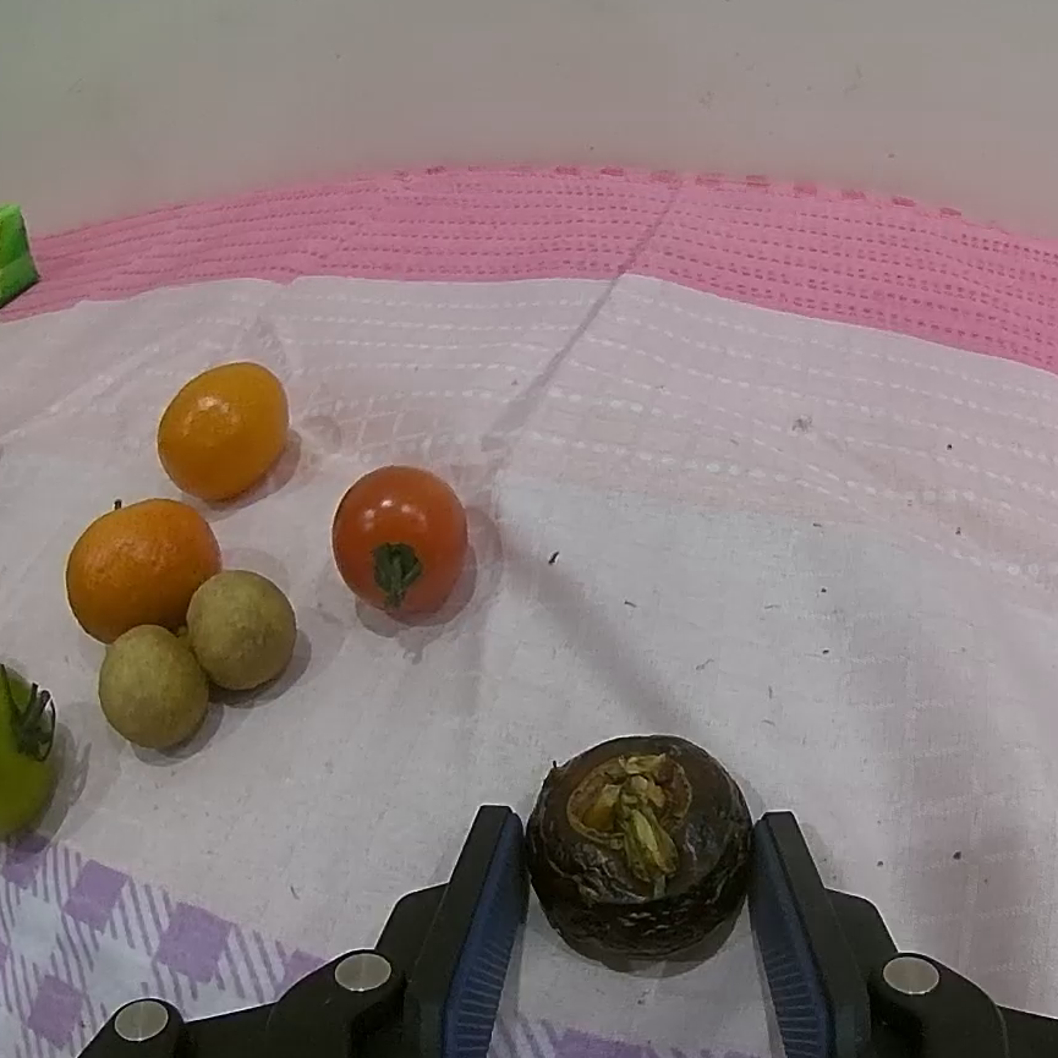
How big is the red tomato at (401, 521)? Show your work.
Physical size ≈ 3.1 cm
Opposite edges: (401, 466), (401, 617)
Apparent size = 617 - 466 = 151 px
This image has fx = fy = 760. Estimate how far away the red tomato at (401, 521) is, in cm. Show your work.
Distance from the camera = focal length * physical size / apparent size = 760 * 3.1 / 151 = 15.6 cm
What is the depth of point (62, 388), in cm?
24.0
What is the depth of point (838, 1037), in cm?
7.2
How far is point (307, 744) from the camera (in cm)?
14.0
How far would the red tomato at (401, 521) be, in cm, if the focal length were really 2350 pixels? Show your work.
Distance from the camera = focal length * physical size / apparent size = 2350 * 3.1 / 151 = 48.2 cm
